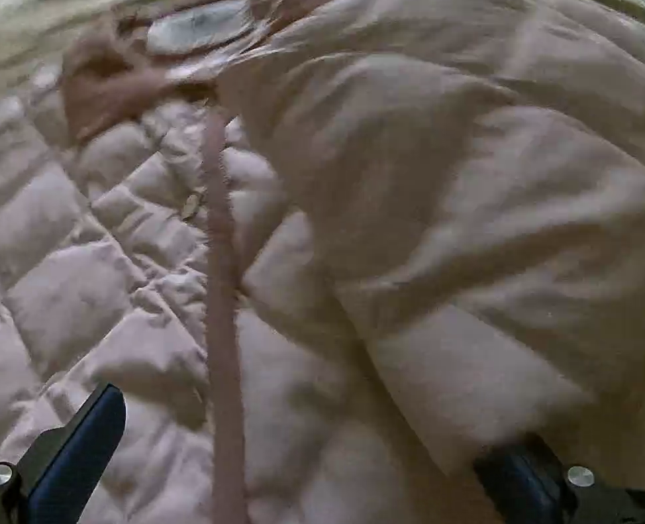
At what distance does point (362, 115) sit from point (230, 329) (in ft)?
0.323

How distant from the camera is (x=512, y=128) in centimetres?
11.3

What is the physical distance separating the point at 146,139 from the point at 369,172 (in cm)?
16.5

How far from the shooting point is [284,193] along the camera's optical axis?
201mm

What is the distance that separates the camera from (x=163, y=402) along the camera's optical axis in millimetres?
145

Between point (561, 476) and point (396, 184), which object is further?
point (396, 184)

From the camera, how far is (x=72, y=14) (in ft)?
1.417

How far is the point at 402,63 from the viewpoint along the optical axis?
0.136m

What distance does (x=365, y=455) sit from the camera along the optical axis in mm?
130

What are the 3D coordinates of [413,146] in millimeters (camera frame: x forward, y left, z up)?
(125, -30, 37)

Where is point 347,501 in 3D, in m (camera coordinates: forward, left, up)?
(0.121, -0.010, -0.082)

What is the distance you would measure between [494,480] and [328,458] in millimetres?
66

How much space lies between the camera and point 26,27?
45.8 cm

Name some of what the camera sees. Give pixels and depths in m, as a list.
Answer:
- folded sleeve (505, 239): 0.103 m

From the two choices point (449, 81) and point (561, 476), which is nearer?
point (561, 476)

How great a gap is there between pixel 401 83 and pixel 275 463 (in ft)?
0.465

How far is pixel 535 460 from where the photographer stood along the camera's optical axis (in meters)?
0.074

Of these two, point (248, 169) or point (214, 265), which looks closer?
point (214, 265)
